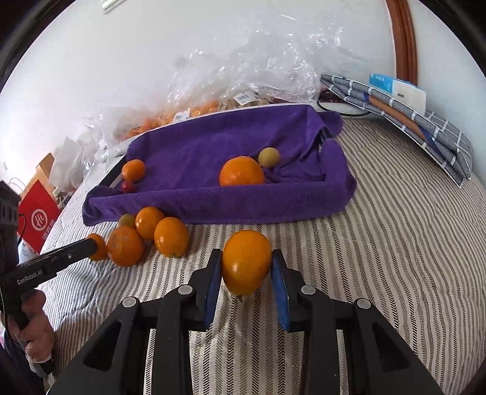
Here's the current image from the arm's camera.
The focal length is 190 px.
Does the orange located at <247, 252> measure under 1cm across?
A. Yes
B. No
B
The orange located at <247, 252> is the goal: which vertical direction on screen gets the purple towel located at <313, 183> there?
A. down
B. up
A
